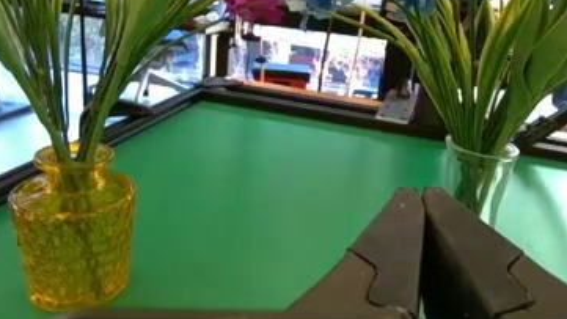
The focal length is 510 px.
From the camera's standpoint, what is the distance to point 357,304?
60 mm

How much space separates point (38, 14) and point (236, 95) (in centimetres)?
53.5

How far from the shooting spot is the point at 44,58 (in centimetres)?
31.4

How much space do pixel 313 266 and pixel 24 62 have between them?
252 millimetres

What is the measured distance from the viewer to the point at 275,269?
0.423 meters

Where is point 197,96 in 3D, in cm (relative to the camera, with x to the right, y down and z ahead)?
(-13.0, -9.9, 82.3)

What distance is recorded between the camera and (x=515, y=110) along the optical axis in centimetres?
26.6

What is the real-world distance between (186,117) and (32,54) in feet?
1.439

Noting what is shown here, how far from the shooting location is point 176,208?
509 mm

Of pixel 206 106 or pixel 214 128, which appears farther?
pixel 206 106

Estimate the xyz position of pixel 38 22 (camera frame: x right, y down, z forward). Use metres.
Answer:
(-0.135, -0.078, 0.308)

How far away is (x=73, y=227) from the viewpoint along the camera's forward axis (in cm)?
34.4

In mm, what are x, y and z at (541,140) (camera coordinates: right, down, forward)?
(389, -27, 717)

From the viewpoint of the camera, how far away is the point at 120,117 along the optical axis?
2.271ft

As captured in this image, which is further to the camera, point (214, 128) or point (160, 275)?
point (214, 128)

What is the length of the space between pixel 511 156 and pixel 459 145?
0.104 ft

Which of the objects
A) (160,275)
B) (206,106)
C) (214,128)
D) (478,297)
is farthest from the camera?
(206,106)

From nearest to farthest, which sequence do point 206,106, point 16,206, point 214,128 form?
point 16,206, point 214,128, point 206,106

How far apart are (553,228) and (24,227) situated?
475mm

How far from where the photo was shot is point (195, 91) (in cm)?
82.9

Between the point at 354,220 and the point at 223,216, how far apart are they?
124mm

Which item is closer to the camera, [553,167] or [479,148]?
[479,148]

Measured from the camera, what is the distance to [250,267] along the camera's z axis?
42.4cm
